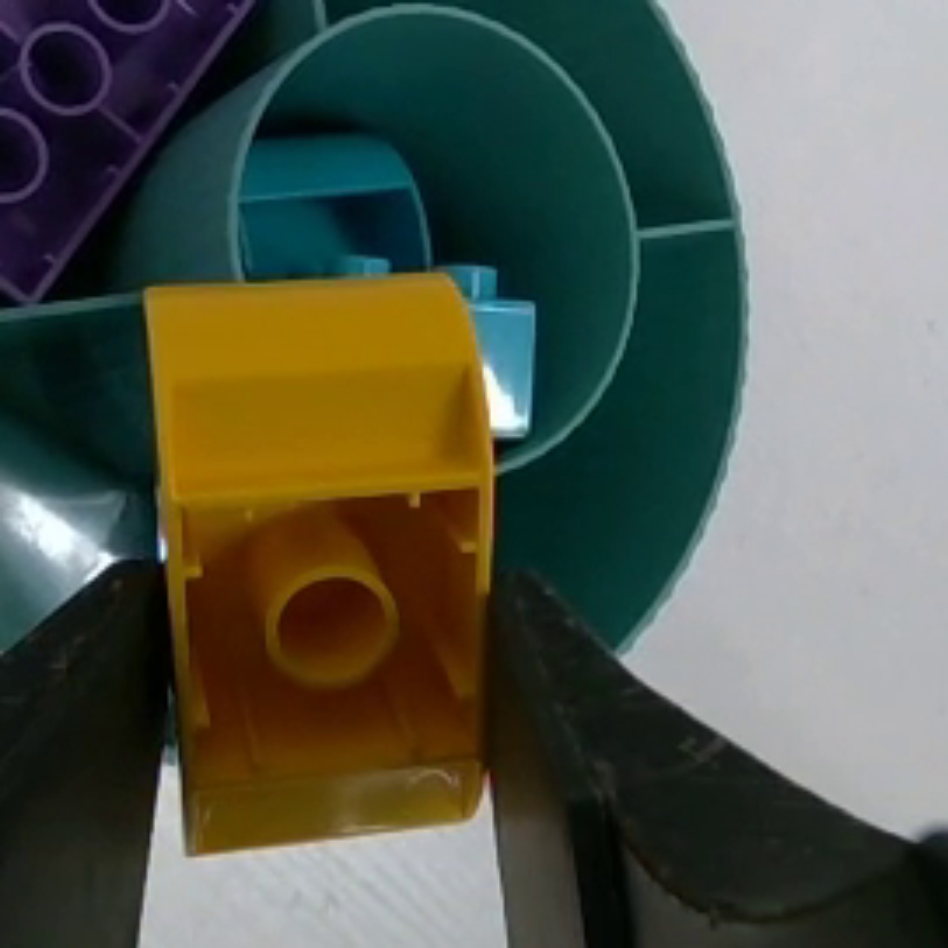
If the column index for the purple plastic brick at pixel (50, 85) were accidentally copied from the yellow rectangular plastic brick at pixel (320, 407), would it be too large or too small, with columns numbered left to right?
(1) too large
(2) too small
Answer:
1
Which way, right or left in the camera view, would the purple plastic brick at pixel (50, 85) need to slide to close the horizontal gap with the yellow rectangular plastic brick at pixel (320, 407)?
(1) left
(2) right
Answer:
2
